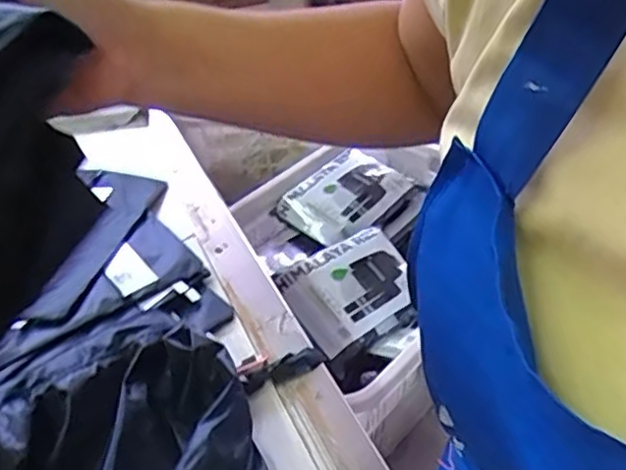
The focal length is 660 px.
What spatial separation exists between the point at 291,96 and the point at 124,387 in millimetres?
272

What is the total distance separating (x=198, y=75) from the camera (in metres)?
0.385

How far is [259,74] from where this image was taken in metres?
0.413

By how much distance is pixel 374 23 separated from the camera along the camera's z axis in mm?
447

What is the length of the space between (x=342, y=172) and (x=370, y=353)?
58.6cm

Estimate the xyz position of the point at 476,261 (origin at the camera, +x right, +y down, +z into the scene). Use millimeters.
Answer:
(58, 9, 235)

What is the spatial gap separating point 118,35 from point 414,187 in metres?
1.489

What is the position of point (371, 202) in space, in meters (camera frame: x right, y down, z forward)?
(0.152, -0.085, 1.713)

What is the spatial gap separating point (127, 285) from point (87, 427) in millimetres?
214

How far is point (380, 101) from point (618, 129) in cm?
26.1

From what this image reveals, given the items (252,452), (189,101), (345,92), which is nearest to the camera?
(189,101)

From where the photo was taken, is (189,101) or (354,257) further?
(354,257)

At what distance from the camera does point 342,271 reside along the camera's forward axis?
152.3 cm

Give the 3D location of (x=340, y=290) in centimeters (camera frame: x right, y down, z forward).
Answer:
(6.2, 12.5, 148.8)

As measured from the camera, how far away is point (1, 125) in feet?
0.895

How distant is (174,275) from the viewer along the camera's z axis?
694 millimetres

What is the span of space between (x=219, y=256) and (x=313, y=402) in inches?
9.35

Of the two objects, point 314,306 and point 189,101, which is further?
point 314,306

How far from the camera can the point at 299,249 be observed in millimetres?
1729

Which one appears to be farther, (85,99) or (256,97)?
(256,97)

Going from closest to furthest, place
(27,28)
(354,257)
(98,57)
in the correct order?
(27,28) → (98,57) → (354,257)

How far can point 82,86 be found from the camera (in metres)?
0.339

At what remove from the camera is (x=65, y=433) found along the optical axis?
1.672ft
